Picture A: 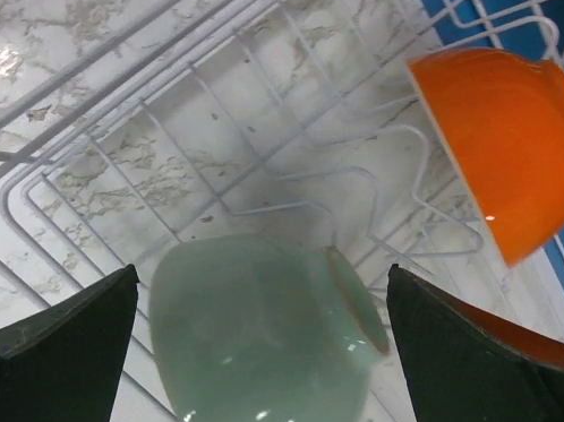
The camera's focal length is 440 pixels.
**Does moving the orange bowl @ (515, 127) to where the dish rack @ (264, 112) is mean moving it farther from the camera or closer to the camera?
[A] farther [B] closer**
[A]

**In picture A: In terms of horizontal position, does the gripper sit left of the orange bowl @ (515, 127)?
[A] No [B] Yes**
[B]

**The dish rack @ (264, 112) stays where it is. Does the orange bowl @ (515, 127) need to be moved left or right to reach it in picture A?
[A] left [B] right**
[A]

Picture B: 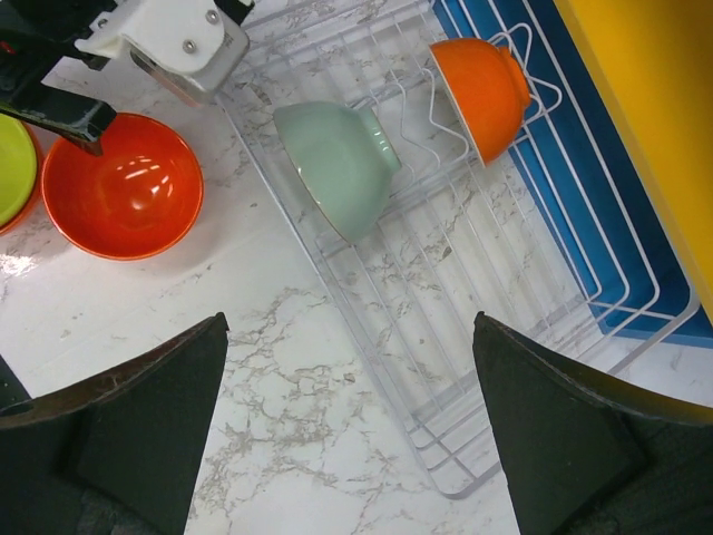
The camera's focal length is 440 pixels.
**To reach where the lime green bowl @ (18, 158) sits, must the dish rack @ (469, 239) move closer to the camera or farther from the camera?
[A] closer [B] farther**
[A]

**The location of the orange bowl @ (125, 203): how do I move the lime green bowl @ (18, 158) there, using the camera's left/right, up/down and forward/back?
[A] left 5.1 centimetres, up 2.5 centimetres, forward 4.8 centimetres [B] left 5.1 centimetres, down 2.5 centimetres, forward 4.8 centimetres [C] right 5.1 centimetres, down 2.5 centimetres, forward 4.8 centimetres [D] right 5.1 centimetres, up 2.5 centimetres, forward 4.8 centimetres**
[C]

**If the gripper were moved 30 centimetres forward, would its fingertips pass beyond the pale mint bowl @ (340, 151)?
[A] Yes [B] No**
[A]

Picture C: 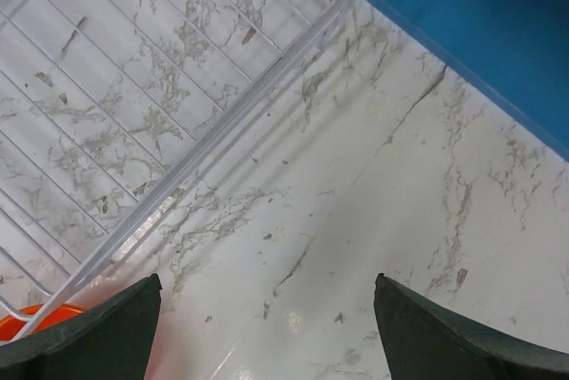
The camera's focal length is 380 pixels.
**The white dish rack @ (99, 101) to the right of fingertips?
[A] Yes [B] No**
[B]

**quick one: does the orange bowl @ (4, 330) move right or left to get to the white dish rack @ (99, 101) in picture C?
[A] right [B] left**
[A]

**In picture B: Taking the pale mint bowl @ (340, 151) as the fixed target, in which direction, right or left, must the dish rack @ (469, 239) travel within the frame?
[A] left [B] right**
[A]

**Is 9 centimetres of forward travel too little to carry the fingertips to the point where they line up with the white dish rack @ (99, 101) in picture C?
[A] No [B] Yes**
[B]

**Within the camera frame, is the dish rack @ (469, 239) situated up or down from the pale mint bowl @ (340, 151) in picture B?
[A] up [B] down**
[B]

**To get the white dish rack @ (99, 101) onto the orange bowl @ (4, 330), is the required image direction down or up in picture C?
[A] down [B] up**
[A]

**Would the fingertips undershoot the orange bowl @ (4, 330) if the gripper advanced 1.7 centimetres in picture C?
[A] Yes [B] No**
[A]

